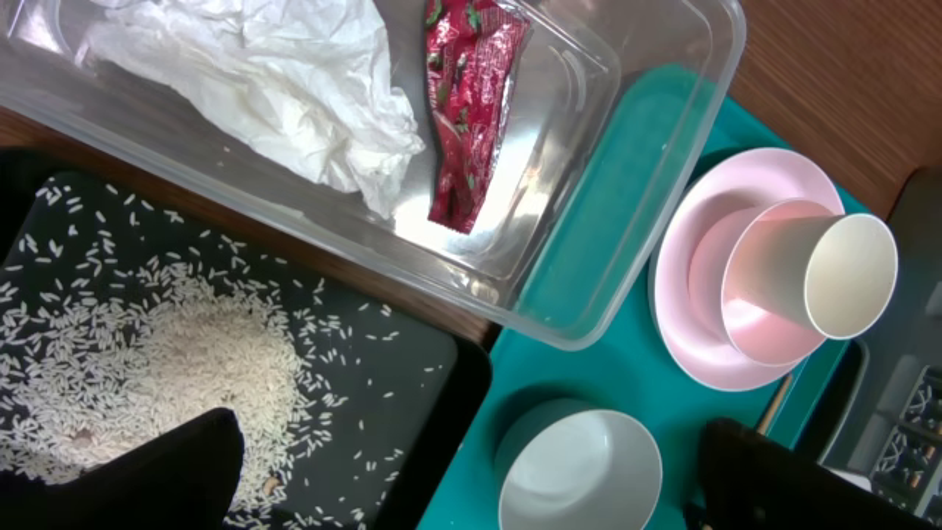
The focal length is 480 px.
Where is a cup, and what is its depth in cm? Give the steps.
Position in the image: (577, 463)
Opposite edges: (496, 464), (660, 464)
Apparent span = 660 - 496 = 164 px
Actual span ≈ 11.8 cm
Depth = focal length × actual span / apparent span = 480 × 11.8 / 164 = 34.5 cm
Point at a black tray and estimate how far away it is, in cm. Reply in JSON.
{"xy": [423, 420], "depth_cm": 32.5}
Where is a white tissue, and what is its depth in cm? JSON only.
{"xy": [275, 64], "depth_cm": 23.3}
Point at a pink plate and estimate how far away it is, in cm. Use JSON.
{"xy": [770, 175], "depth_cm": 36.0}
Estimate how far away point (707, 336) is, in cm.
37.8
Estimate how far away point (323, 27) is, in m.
0.245
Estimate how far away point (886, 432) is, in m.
0.374
